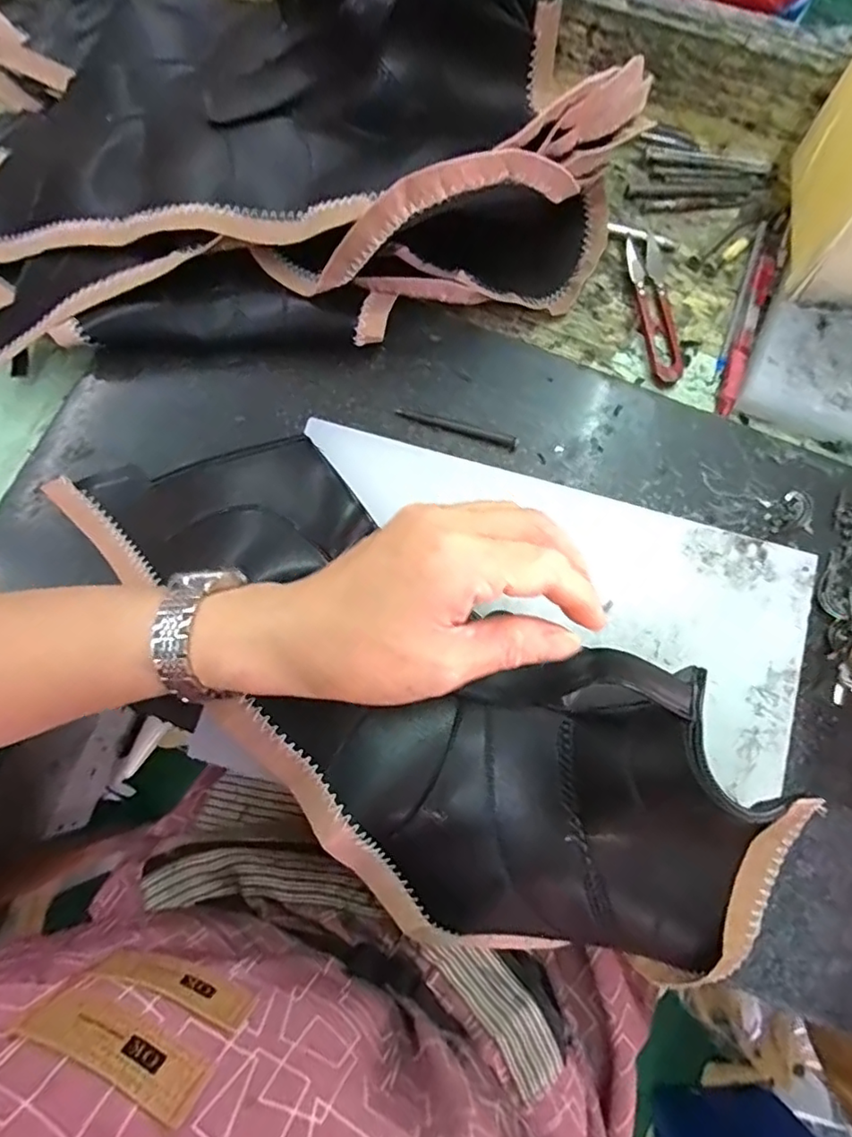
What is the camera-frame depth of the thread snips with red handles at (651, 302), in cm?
40.8
